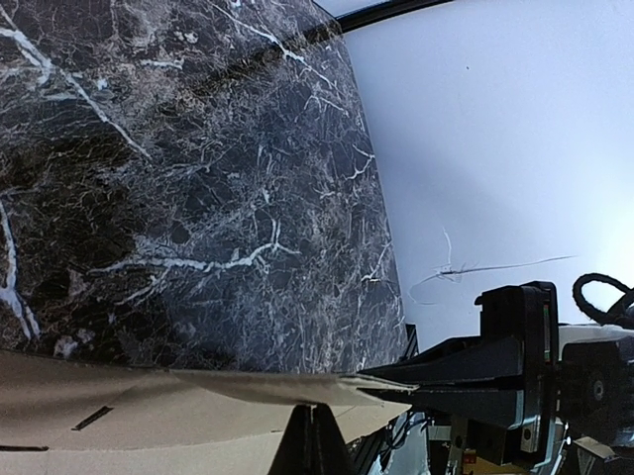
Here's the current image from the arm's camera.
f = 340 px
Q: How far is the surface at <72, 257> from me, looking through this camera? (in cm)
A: 16
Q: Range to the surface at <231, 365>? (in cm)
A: 25
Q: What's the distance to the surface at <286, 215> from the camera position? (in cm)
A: 35
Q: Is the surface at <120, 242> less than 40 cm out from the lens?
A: yep
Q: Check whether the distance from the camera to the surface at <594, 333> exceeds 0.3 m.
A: nope
